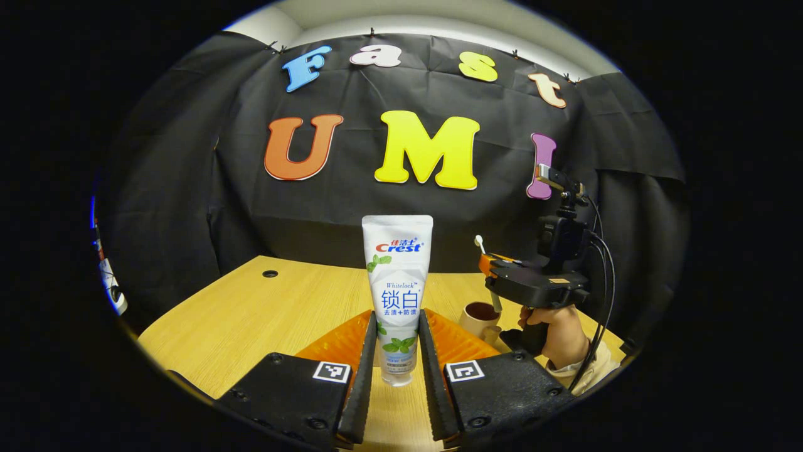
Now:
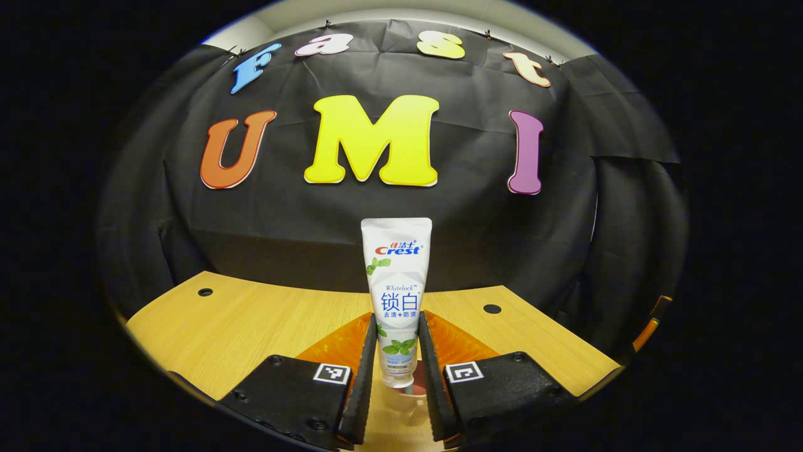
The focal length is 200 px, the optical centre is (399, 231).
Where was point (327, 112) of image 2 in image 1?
[393, 125]
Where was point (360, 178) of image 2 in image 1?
[420, 180]
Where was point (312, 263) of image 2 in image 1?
hidden
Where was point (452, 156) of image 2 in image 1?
[488, 167]
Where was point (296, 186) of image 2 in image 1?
[366, 183]
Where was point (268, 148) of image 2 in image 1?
[339, 148]
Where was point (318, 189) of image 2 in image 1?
[385, 186]
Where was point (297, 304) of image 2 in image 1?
[363, 278]
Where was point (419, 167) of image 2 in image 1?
[464, 175]
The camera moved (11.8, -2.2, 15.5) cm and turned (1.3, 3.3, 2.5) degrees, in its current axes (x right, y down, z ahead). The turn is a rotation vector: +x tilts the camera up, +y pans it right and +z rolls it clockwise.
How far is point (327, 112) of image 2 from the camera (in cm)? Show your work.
Match in image 1: (393, 125)
Lens distortion: too large to triangulate
Estimated depth ≈ 42.0 cm
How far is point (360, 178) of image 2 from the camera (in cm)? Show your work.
Match in image 1: (420, 180)
Lens distortion: too large to triangulate
Estimated depth ≈ 46.0 cm
